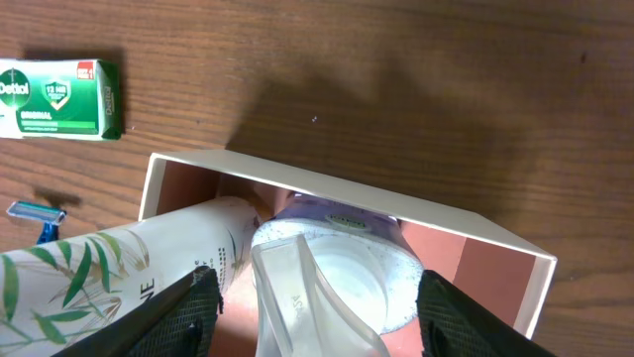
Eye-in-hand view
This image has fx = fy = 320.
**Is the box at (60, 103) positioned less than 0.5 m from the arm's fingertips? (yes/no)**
Yes

